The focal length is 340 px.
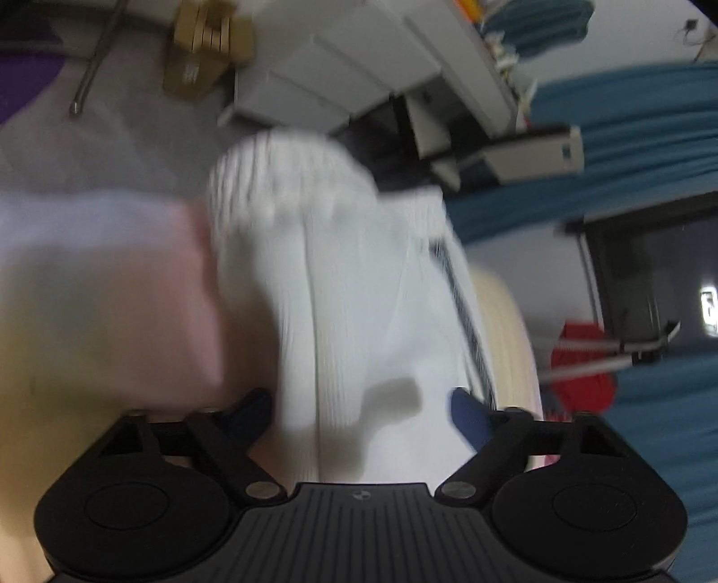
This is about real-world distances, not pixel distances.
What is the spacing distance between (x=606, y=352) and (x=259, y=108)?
1536 millimetres

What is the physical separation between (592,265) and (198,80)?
75.87 inches

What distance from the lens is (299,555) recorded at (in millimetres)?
45

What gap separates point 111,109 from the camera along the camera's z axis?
2.314ft

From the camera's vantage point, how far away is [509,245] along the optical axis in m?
1.720

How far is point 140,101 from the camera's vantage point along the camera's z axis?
2.623 feet

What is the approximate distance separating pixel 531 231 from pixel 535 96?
0.798 metres

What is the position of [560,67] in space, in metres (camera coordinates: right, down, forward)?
(1.111, -1.383, 1.258)

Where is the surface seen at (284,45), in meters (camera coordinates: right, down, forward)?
(-0.212, -0.726, 0.683)

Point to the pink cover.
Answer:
(112,292)

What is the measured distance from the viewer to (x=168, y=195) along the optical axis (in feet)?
2.786

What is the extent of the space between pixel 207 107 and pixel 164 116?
0.665ft

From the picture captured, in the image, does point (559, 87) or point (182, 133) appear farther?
point (559, 87)

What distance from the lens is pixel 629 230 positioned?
53.57 inches

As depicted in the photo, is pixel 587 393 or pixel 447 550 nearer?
pixel 447 550

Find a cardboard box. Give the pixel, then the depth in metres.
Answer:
(207, 50), 0.697 metres

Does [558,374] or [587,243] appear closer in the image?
[558,374]

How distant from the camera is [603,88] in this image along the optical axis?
45.58 inches

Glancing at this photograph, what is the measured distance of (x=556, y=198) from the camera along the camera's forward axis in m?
1.435
